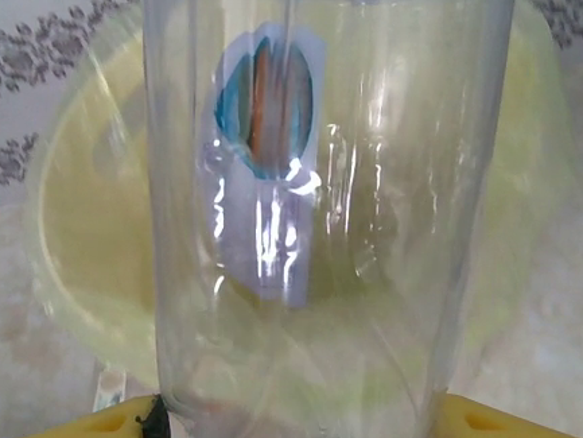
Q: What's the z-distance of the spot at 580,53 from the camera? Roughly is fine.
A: 23 inches
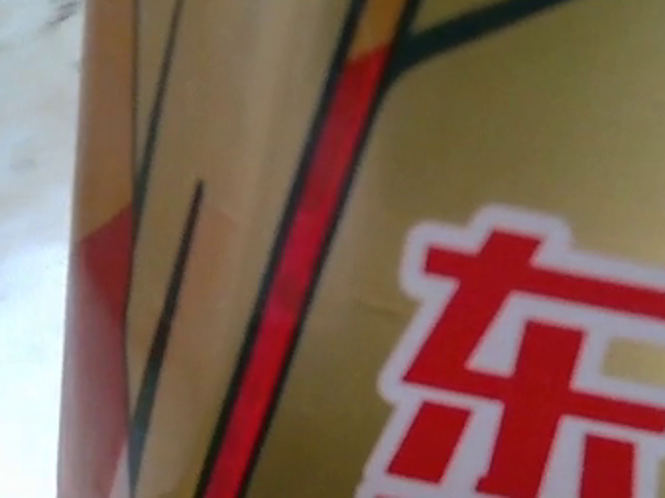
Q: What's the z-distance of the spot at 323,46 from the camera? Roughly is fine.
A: 2 inches
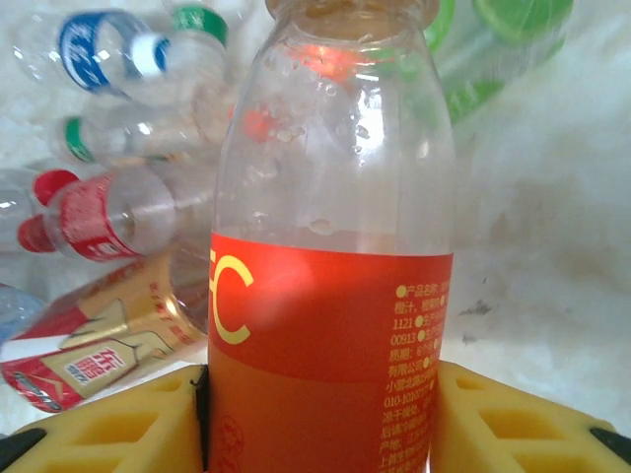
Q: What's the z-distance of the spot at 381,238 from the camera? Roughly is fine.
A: 3 inches
